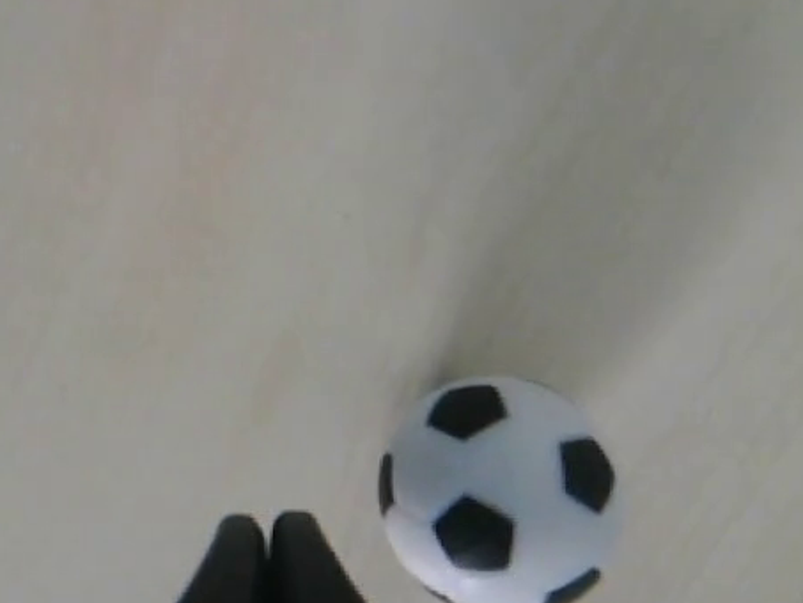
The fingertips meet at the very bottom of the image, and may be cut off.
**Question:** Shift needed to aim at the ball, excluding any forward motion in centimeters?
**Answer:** right by 2.9 centimeters and up by 1.5 centimeters

